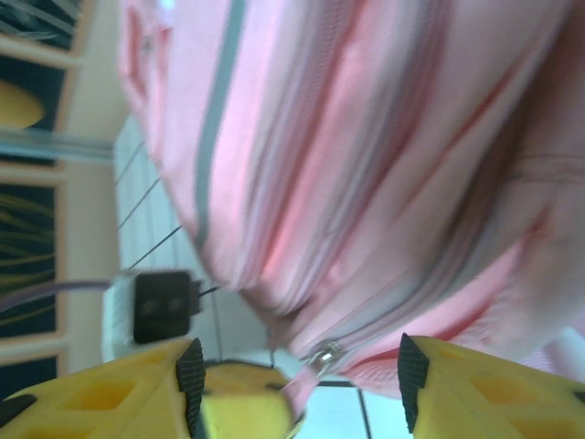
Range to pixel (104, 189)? 820 millimetres
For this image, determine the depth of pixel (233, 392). 162 millimetres
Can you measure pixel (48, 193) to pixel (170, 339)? 713 millimetres
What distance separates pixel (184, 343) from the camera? 85 millimetres
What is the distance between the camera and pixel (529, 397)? 64 millimetres
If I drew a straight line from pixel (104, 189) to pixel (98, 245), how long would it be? 133 millimetres
